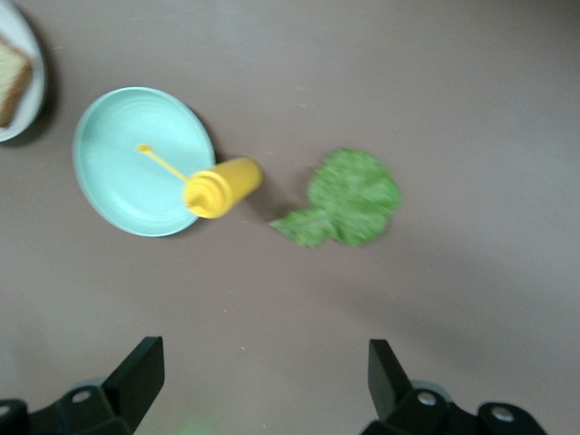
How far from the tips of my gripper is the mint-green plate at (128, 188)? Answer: 41.3 centimetres
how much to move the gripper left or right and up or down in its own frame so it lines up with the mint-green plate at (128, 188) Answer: left by 21.9 centimetres / up by 6.5 centimetres
